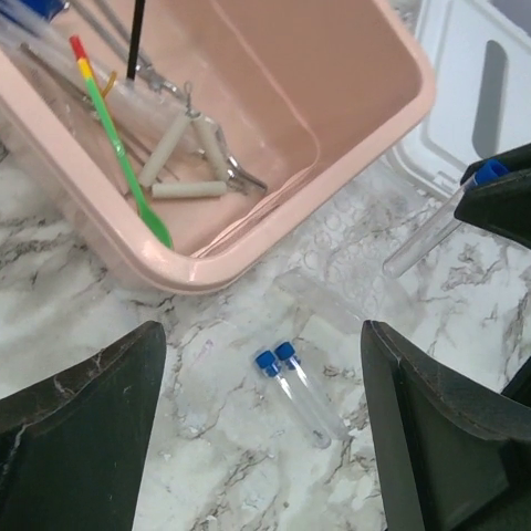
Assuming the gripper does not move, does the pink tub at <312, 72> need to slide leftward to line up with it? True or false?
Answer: True
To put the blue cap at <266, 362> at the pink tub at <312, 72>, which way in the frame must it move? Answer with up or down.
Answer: up
